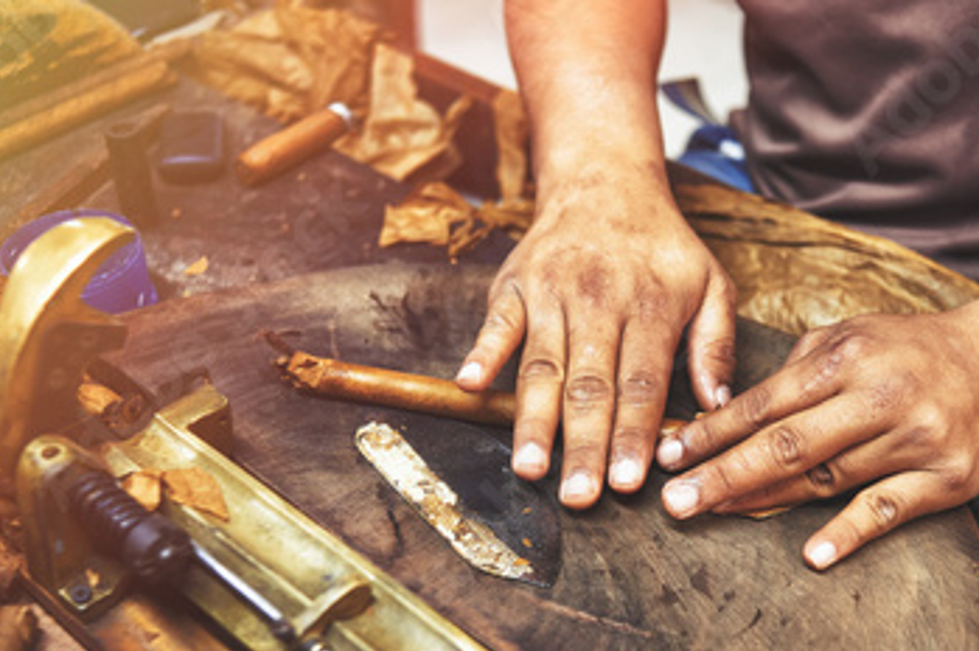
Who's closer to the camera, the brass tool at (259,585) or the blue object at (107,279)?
the brass tool
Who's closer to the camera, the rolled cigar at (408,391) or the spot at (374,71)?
the rolled cigar at (408,391)
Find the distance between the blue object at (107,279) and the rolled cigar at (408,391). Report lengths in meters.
approx. 0.163 m
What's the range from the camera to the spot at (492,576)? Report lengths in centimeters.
approx. 49.2 cm
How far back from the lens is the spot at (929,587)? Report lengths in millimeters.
approx. 498 mm
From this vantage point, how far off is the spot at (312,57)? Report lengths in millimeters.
approx. 797 mm
